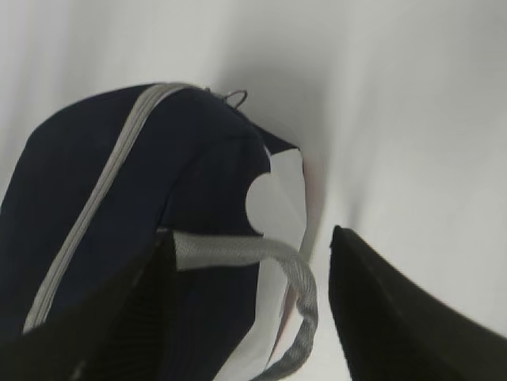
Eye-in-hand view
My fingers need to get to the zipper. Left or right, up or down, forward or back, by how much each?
Left: 4.8 centimetres, up: 2.7 centimetres and forward: 11.0 centimetres.

